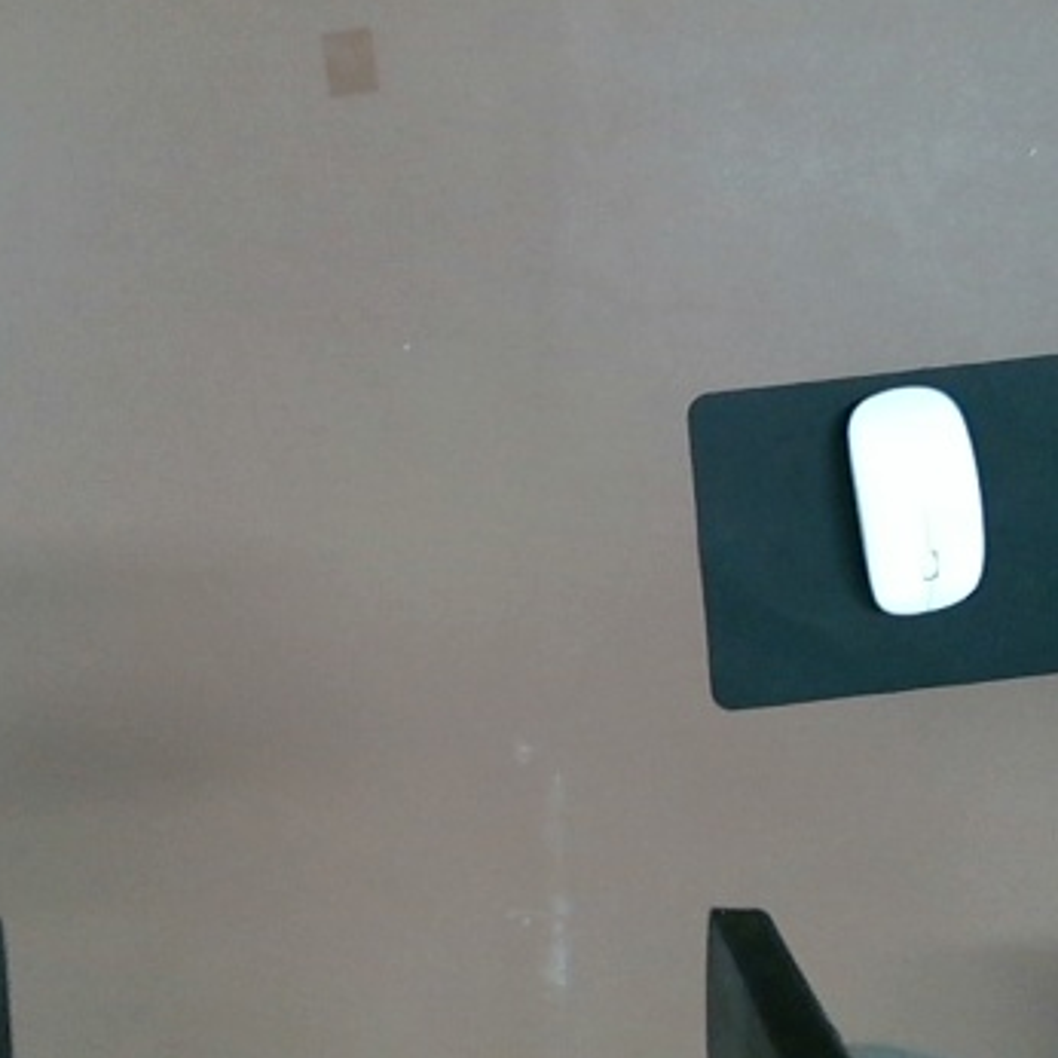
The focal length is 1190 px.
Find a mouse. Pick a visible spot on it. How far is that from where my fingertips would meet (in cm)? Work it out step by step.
Where the fingertips would meet: at (363, 935), depth ≈ 16.4 cm
Mouse: at (912, 466), depth ≈ 57.0 cm
Ahead = object depth - fingertip depth = 57.0 - 16.4 = 40.6 cm
Right of the fingertips ≈ 23.9 cm
Down from the fingertips ≈ -7.2 cm
Straight-line distance = sqrt(ahead^2 + right^2 + down^2) = sqrt(40.6^2 + 23.9^2 + (-7.2)^2) = 47.7 cm
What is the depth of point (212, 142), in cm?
56.3
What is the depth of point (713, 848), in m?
0.61
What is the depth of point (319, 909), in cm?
62.0
